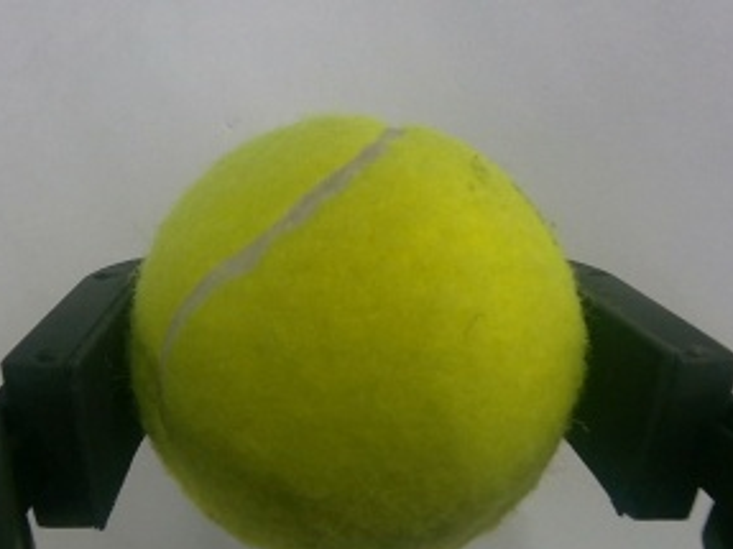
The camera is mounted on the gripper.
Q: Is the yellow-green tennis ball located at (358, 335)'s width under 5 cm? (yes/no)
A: no
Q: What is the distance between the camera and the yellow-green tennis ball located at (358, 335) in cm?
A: 6.7 cm
